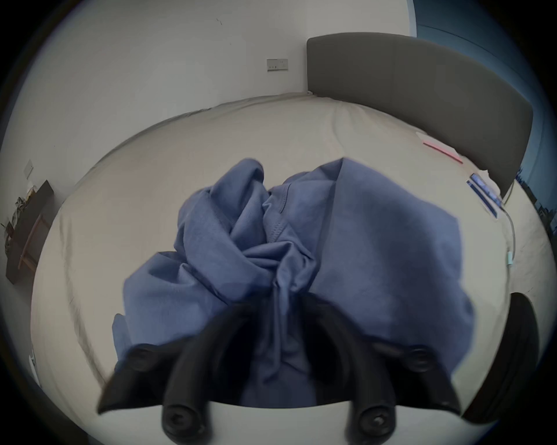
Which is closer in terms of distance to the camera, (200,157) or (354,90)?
(200,157)

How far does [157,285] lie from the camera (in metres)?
0.121

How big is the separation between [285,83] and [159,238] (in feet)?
4.569

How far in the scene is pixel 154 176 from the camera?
299 millimetres

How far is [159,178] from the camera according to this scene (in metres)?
0.289

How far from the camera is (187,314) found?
110mm

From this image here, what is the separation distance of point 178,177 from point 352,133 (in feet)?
1.419

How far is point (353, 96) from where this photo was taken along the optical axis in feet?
2.503

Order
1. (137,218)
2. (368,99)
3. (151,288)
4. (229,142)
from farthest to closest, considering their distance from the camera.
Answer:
(368,99) → (229,142) → (137,218) → (151,288)

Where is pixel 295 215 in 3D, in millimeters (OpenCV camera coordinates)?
(17, -8, 168)

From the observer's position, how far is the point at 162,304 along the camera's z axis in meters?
0.111

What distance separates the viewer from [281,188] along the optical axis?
0.191 m

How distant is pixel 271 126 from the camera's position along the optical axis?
1.380ft

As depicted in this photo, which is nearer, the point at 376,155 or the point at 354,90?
the point at 376,155

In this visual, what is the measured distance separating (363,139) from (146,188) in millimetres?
524

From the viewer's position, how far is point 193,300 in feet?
0.388

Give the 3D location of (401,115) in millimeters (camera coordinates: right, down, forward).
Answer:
(632, -559, 575)

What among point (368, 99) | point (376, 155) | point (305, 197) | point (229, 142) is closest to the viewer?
point (305, 197)

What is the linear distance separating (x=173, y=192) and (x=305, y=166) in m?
0.234

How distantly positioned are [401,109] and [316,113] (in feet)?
1.683

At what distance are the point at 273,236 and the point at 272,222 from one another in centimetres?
1.5

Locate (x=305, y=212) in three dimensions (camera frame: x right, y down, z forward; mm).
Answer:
(28, -12, 171)

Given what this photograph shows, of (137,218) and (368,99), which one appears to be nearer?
(137,218)
